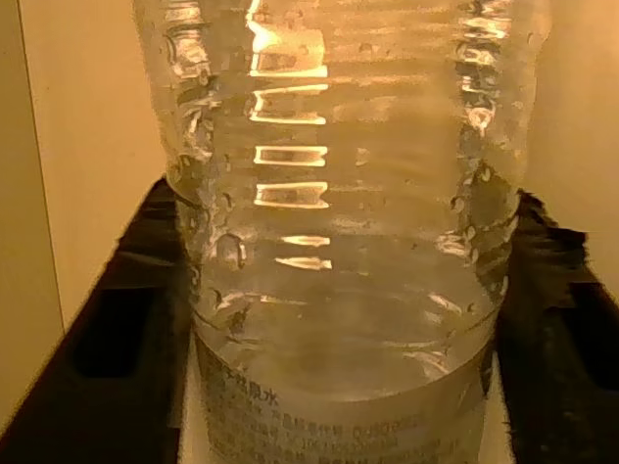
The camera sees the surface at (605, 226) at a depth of 16 cm.
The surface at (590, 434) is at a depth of 8 cm.
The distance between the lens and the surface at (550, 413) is 9 cm.
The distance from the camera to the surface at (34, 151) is 16 cm.
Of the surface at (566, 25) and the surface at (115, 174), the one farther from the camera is the surface at (115, 174).
